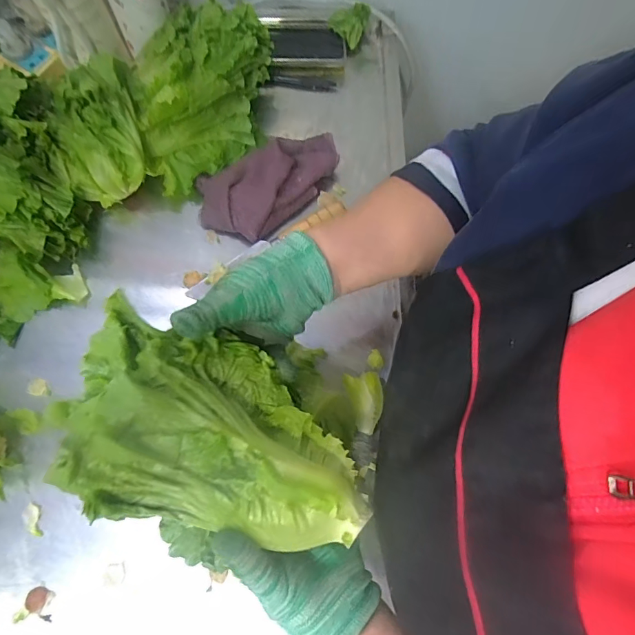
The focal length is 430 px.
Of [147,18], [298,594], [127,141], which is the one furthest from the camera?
[147,18]

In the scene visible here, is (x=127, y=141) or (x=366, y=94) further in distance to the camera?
(x=366, y=94)

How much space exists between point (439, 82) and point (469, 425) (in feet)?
2.211

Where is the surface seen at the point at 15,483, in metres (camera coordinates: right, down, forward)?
(-0.314, 0.172, 0.437)

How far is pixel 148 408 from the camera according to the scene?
0.796ft

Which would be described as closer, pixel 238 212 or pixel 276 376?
pixel 276 376

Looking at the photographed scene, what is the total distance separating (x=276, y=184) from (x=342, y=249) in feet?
0.721

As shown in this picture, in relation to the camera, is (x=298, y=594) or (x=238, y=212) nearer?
(x=298, y=594)

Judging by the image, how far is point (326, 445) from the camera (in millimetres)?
289

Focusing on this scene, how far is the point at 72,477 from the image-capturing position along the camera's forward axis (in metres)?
0.226

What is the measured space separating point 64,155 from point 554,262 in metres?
0.521

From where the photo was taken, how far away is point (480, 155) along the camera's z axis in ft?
1.043

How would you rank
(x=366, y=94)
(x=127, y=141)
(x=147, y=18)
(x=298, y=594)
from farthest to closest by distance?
1. (x=366, y=94)
2. (x=147, y=18)
3. (x=127, y=141)
4. (x=298, y=594)

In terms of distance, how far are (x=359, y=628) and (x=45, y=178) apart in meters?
0.534

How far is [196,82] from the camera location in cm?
51.0

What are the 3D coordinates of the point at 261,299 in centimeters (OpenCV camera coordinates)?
(-3.9, -1.3, 29.5)

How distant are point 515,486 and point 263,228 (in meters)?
0.393

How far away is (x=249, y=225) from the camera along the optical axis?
50.6cm

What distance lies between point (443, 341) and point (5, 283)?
19.41 inches

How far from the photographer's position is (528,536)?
0.189m

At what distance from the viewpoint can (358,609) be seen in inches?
10.91

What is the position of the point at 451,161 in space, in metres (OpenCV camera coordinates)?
(0.101, -0.118, 0.329)

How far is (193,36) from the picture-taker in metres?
0.530
